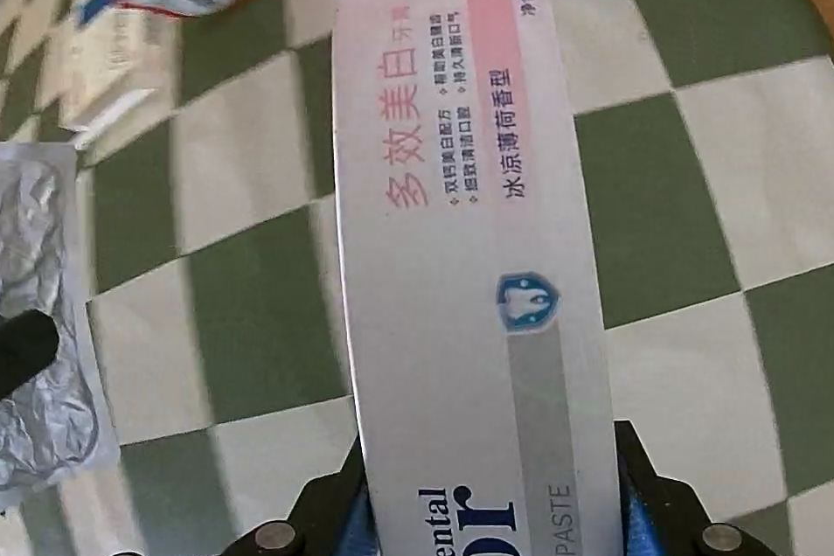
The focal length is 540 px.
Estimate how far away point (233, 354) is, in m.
0.208
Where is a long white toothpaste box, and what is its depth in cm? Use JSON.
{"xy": [474, 318], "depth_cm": 9.6}
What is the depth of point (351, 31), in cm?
9.8
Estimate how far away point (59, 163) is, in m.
0.246
